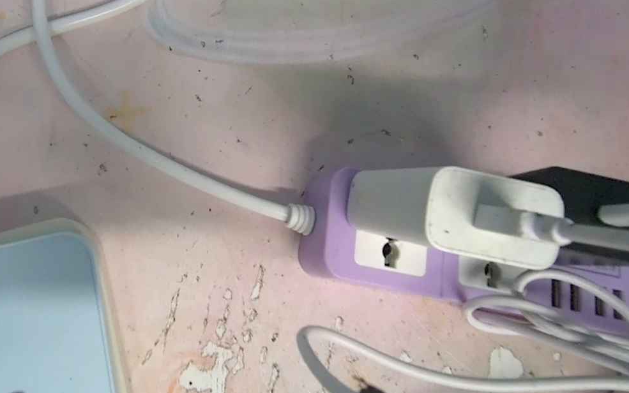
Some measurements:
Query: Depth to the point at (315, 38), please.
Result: 0.243 metres
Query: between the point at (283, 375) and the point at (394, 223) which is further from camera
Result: The point at (283, 375)
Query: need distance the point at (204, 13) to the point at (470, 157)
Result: 0.165 metres
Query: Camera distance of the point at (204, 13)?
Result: 0.220 metres
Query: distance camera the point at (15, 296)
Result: 0.150 metres
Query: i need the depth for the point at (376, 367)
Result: 0.239 metres
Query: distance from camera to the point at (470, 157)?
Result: 0.269 metres
